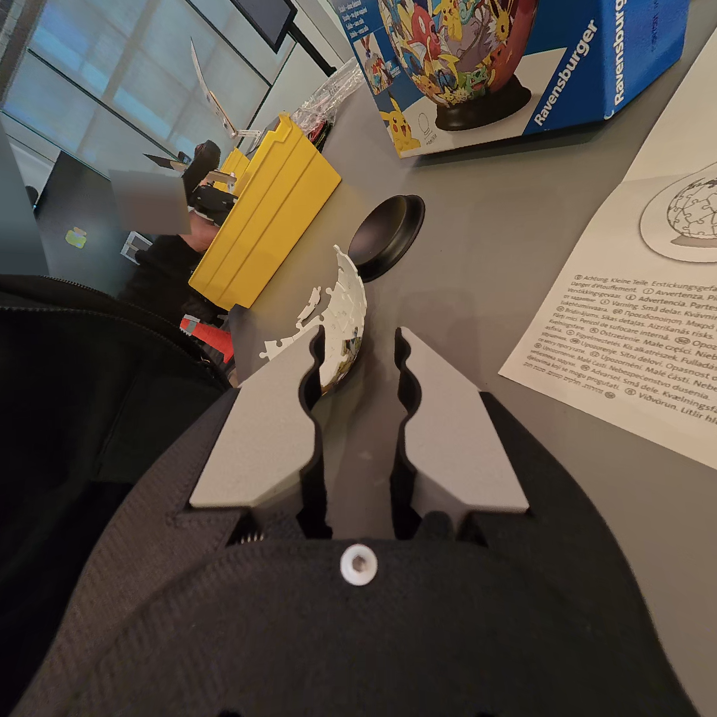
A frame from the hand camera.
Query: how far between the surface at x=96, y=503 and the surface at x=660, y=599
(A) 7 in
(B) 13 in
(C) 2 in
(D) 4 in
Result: B
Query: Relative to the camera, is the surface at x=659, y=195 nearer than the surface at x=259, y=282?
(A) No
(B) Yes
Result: B
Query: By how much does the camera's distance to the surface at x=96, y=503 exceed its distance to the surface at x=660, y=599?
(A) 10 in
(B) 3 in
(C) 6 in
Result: C
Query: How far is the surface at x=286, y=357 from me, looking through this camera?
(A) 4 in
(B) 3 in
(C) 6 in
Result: A
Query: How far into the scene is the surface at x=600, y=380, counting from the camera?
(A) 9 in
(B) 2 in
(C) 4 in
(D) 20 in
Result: C
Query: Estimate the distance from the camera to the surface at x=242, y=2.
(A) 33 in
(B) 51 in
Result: B
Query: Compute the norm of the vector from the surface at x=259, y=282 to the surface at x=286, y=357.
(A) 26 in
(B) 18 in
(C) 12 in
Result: B
